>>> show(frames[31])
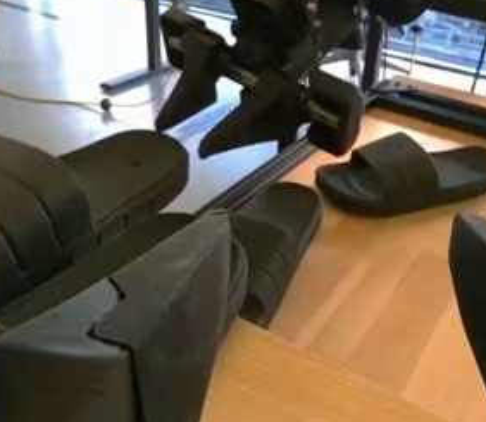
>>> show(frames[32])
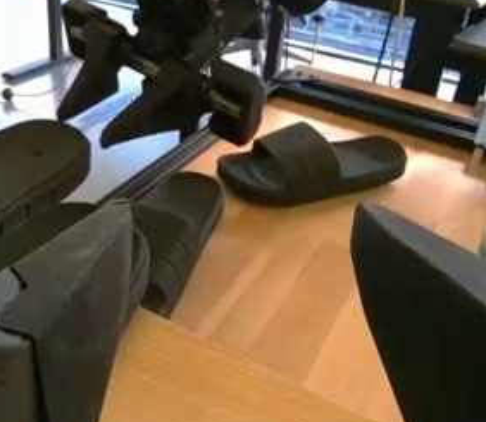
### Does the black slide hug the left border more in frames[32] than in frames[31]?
yes

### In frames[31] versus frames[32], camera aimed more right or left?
left

